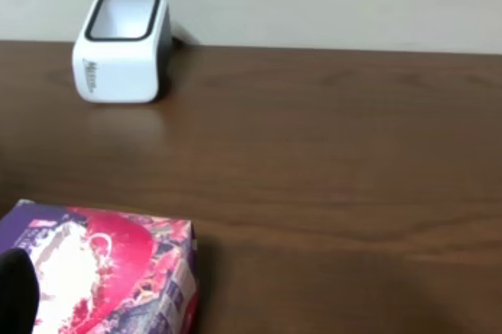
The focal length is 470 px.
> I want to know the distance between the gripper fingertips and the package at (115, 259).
169 mm.
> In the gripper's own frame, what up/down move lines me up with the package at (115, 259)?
Down 96 mm.
